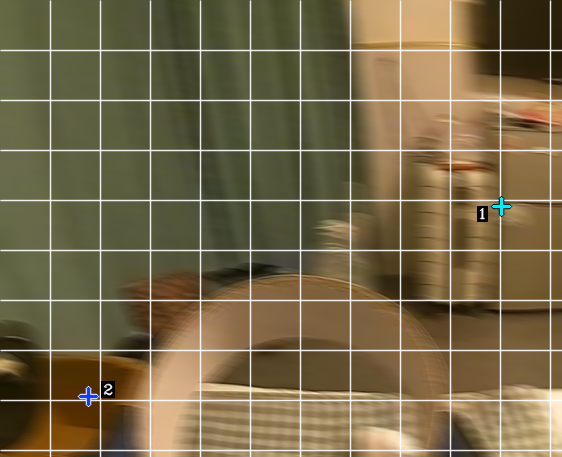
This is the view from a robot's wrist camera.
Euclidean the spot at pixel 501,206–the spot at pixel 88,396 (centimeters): 150.9
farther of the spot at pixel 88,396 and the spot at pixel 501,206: spot at pixel 501,206
